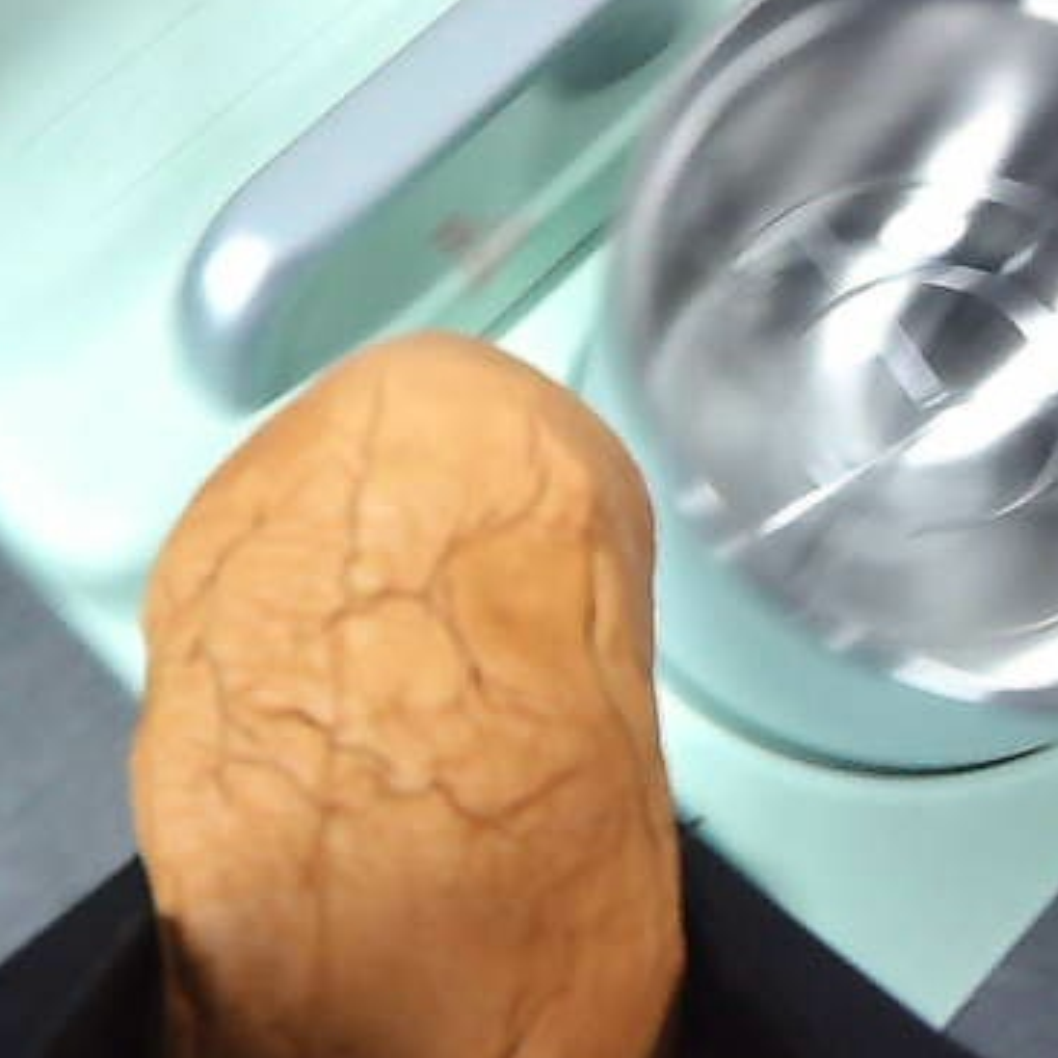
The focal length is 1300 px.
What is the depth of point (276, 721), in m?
0.10
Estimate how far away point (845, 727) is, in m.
0.27
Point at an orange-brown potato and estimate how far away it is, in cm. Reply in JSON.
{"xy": [406, 819], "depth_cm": 10.0}
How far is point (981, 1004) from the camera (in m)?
0.33
